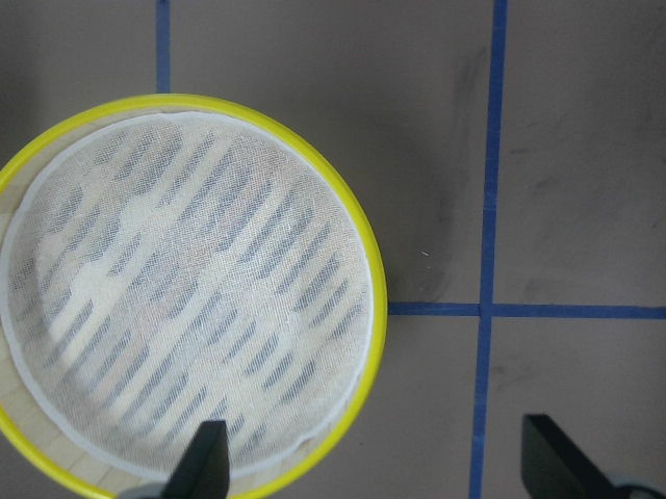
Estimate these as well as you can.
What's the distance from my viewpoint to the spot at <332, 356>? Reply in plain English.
The camera is 27.8 centimeters from the spot at <332, 356>.
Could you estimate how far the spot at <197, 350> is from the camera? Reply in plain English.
28.1 centimeters or so.
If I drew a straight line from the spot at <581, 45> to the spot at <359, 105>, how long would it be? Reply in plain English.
Estimated: 16.4 centimeters.
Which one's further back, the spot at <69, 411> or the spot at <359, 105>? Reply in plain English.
I'd go with the spot at <359, 105>.
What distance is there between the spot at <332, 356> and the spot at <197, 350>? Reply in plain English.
My estimate is 7.9 centimeters.
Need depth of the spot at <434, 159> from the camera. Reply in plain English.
The camera is 35.2 centimeters from the spot at <434, 159>.
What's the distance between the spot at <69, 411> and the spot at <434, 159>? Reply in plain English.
The distance is about 28.8 centimeters.
